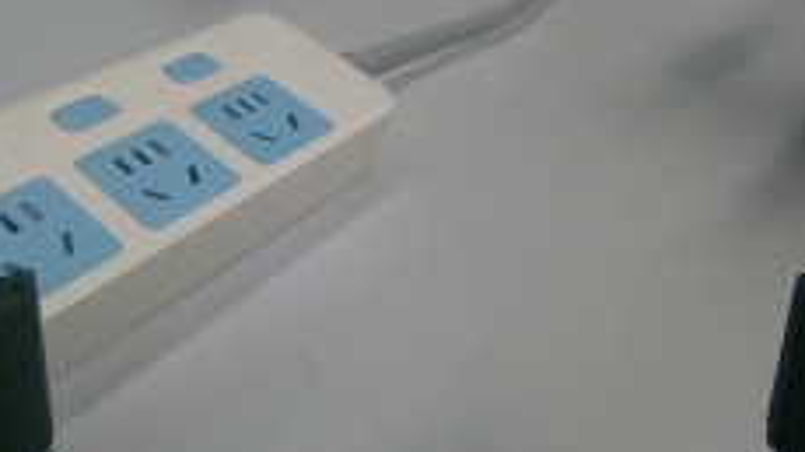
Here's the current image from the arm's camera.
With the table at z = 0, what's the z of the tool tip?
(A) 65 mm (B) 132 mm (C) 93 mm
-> C
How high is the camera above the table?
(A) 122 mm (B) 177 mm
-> B
